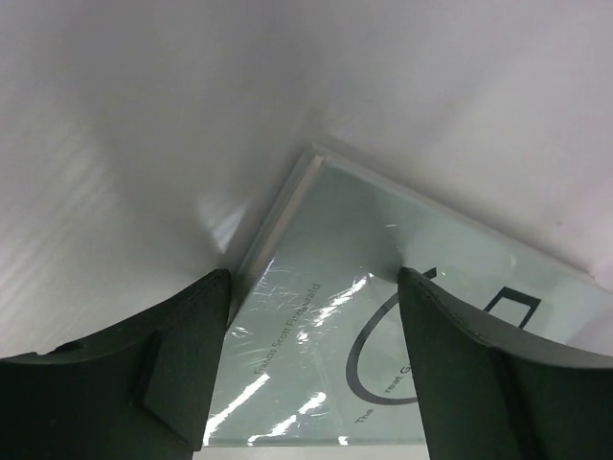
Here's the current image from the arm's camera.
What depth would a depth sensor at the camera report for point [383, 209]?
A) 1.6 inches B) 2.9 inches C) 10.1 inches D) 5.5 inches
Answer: D
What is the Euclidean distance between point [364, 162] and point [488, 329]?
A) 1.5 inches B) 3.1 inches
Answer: B
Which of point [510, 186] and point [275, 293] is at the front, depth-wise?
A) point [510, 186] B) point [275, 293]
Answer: B
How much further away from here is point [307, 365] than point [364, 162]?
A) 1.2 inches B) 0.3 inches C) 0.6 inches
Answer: A
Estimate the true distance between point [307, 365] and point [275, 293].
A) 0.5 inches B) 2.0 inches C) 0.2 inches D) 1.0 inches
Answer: B
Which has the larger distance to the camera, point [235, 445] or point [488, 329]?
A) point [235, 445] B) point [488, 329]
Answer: A
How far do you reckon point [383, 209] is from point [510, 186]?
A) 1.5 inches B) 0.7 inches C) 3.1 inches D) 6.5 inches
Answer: C
